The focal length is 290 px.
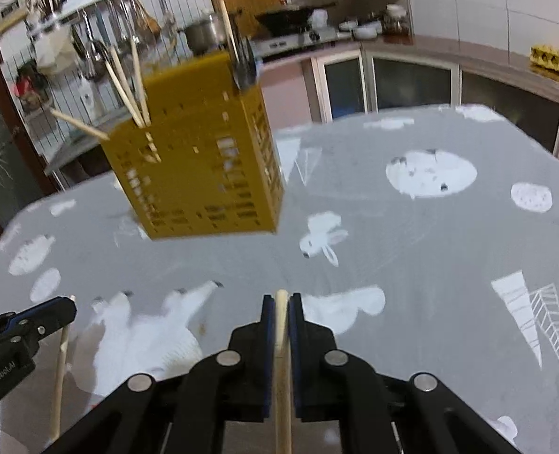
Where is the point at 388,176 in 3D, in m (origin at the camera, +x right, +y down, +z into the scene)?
(0.120, -0.055, 0.298)

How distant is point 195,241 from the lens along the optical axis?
11.32 inches

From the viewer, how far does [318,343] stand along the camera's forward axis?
0.268 feet

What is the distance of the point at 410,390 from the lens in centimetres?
5.7

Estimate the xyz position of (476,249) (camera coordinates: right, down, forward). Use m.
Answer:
(0.166, 0.019, 0.203)

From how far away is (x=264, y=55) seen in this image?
107.6 cm

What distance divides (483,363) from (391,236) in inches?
5.24

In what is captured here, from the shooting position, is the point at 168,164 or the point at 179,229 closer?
the point at 168,164

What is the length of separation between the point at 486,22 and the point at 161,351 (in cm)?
185.5

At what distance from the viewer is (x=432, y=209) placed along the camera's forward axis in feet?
0.816

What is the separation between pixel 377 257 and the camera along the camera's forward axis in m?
0.223

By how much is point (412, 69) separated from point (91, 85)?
1.541m

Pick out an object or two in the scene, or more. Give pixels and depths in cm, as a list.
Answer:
- holder (203, 163): 23.8 cm

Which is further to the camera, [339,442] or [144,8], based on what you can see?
[144,8]

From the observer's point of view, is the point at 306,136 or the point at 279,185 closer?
the point at 279,185

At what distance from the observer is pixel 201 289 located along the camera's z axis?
0.777ft

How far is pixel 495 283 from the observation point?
6.83 inches

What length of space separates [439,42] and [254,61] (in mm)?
1416
